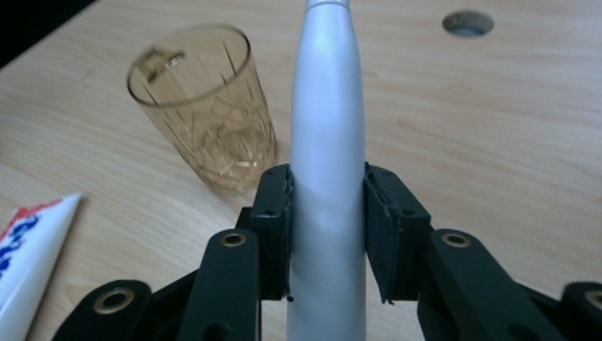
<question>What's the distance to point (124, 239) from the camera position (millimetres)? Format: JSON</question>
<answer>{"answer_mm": 240}</answer>
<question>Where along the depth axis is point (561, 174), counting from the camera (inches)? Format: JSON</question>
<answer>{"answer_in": 8.4}</answer>
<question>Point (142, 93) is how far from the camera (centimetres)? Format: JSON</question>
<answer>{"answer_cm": 19.7}</answer>
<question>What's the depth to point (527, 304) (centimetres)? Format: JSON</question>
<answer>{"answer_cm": 5.1}</answer>
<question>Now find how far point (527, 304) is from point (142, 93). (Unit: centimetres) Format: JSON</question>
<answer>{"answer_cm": 21.3}</answer>
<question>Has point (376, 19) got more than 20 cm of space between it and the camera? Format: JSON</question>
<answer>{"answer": true}</answer>
